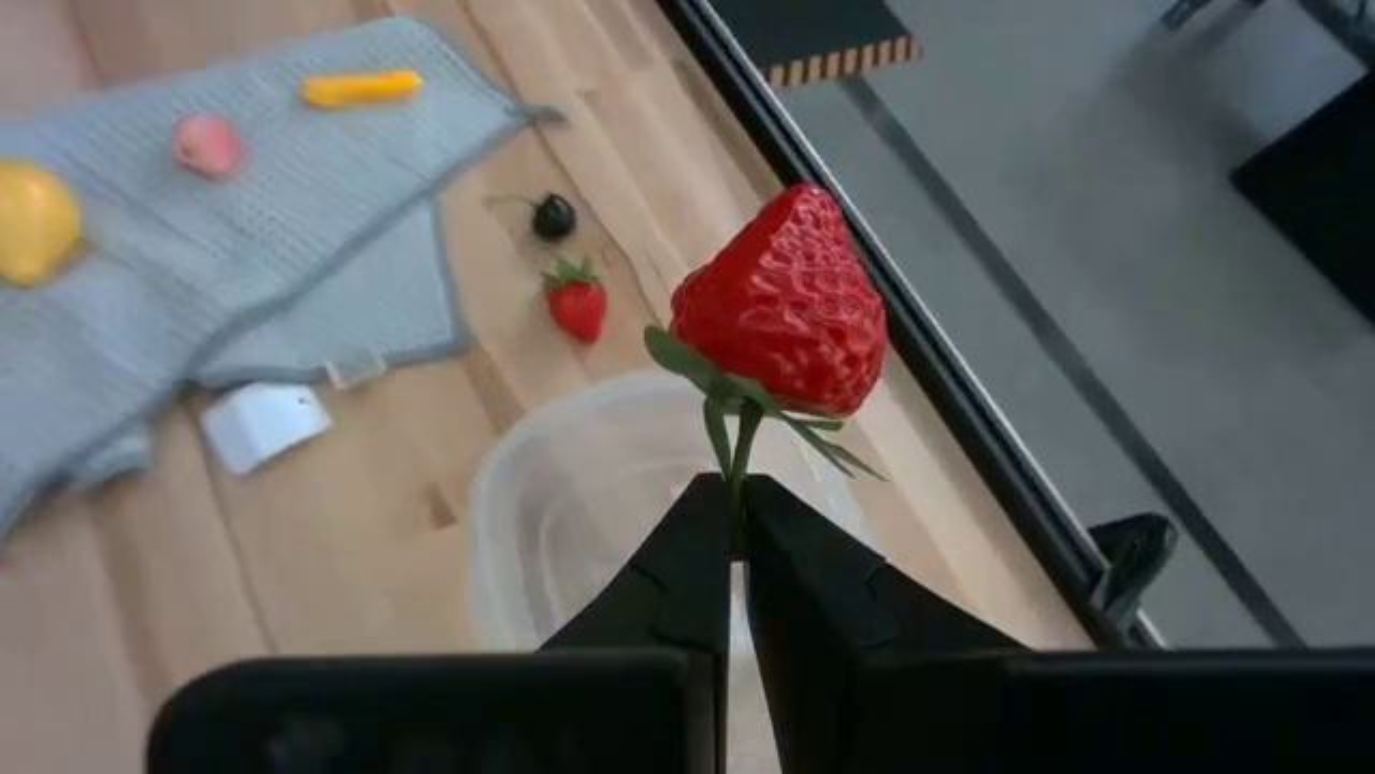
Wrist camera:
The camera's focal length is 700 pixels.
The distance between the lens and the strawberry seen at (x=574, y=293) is 37 cm.
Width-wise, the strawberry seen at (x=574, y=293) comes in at 3 cm.
